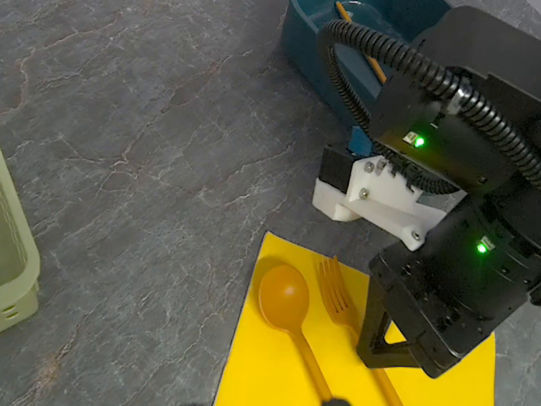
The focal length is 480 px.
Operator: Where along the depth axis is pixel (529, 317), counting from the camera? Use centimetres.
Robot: ~43.1 centimetres
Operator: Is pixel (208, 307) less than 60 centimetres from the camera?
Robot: Yes
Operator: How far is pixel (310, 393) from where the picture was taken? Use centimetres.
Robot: ~35.2 centimetres
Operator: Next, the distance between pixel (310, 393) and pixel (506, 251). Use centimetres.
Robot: ~16.8 centimetres
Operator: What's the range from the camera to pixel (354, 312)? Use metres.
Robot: ~0.386 metres
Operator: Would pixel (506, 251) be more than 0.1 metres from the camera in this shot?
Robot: Yes
